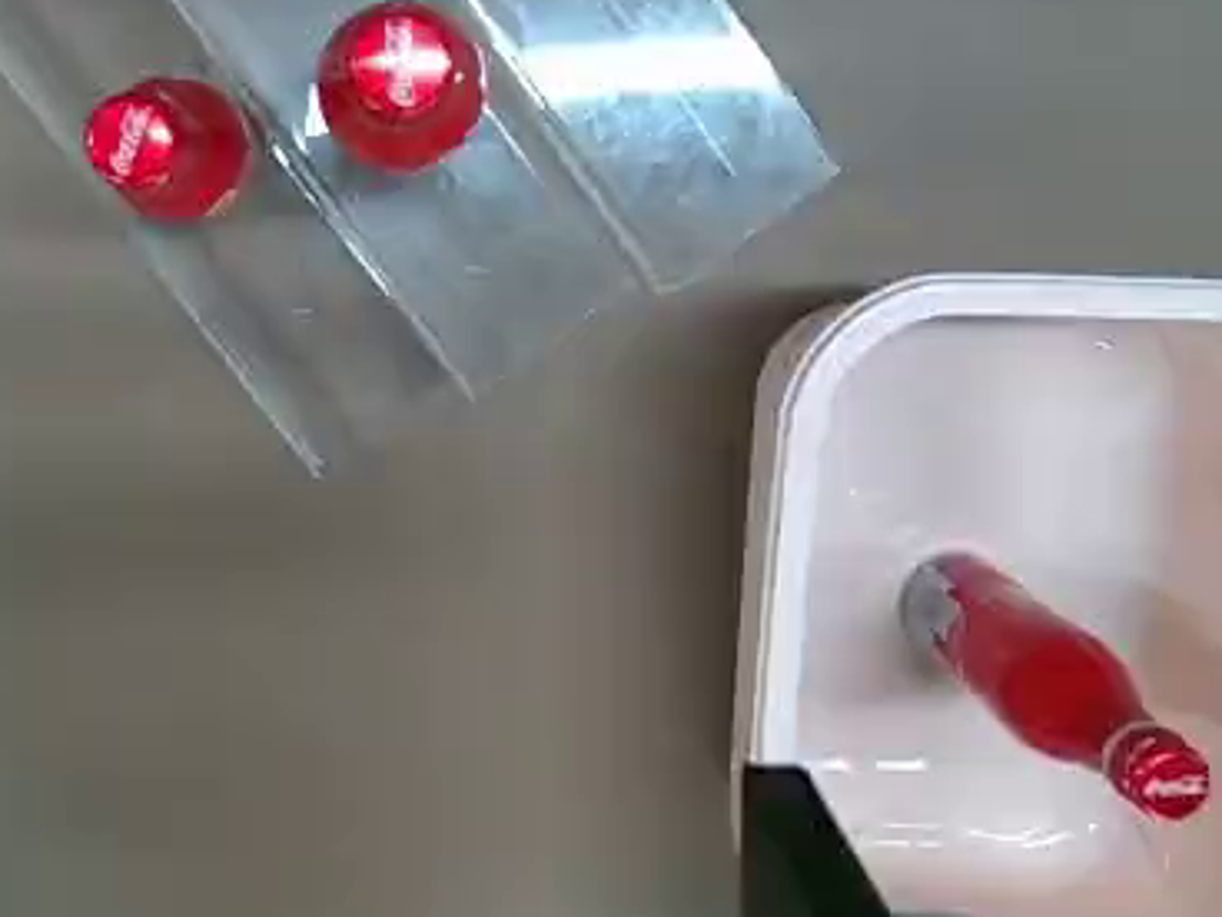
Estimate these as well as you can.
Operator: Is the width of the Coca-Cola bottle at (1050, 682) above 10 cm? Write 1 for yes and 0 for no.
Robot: 0
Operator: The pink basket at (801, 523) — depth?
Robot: Looks like 46.3 cm.
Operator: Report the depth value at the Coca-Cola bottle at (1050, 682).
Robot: Approximately 49.3 cm.
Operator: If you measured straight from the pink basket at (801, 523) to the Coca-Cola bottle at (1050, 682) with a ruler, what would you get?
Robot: Approximately 12.8 cm.
